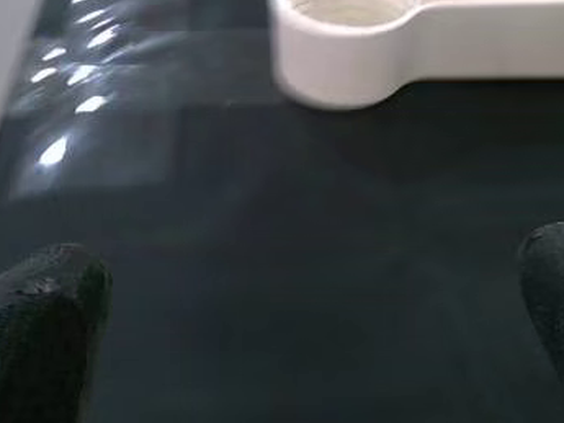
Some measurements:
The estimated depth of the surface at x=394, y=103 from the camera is 286 mm.
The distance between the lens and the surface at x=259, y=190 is 262 mm.
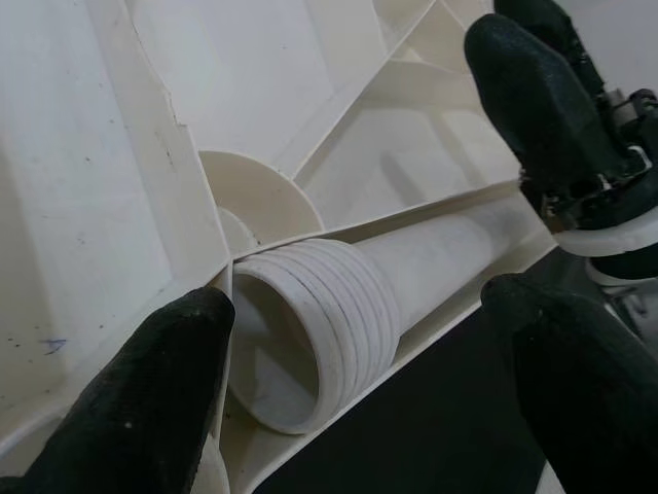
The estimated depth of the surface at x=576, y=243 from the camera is 176 mm.
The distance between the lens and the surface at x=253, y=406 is 124 mm.
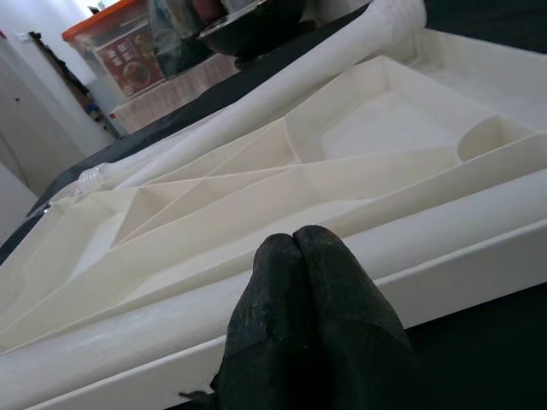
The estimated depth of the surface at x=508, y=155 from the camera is 141 mm.
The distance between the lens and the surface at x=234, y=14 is 867 mm.
